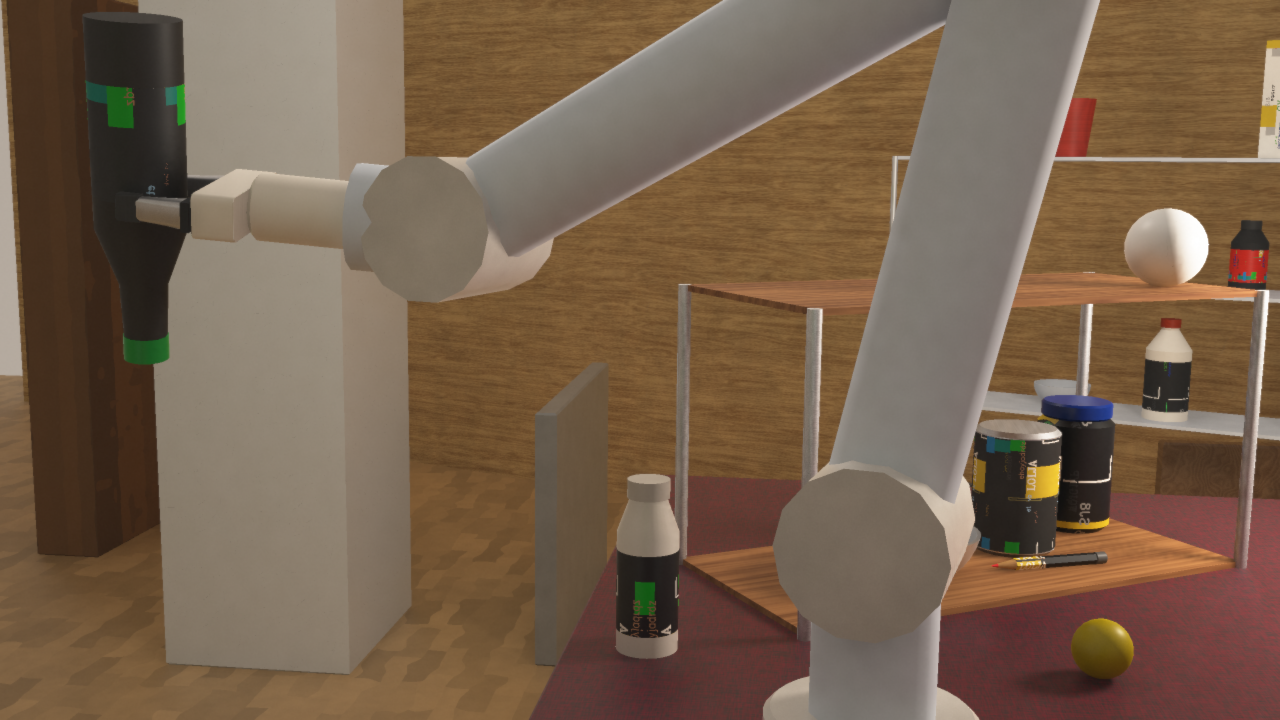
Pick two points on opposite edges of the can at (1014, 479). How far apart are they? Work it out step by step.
Actual size ≈ 11.9 cm
Edges: (1010, 557), (1018, 420)
Apparent size = √((1018 - 1010)² + (557 - 420)²) = 137 px
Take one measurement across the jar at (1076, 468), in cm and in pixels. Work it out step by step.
Actual size ≈ 12.8 cm
Edges: (1076, 395), (1076, 533)
Apparent size = 533 - 395 = 138 px
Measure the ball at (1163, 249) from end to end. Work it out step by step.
Actual size ≈ 6.5 cm
Edges: (1137, 276), (1194, 219)
Apparent size = √((1194 - 1137)² + (276 - 219)²) = 81 px
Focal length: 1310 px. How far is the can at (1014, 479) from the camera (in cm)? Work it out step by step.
Distance = focal length · actual size / apparent size = 1310 · 11.9 / 137 = 113.8 cm
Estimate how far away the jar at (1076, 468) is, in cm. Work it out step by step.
Distance = focal length · actual size / apparent size = 1310 · 12.8 / 138 = 121.5 cm
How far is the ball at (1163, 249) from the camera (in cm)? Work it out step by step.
Distance = focal length · actual size / apparent size = 1310 · 6.5 / 81 = 105.1 cm
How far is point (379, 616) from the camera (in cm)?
275.9
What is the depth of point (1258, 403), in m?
1.114
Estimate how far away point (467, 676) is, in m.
2.588
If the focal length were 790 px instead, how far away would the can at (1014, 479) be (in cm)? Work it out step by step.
Distance = focal length · actual size / apparent size = 790 · 11.9 / 137 = 68.6 cm
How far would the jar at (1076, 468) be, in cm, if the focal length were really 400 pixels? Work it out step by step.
Distance = focal length · actual size / apparent size = 400 · 12.8 / 138 = 37.1 cm
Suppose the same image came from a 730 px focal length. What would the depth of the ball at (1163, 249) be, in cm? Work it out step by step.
Distance = focal length · actual size / apparent size = 730 · 6.5 / 81 = 58.6 cm
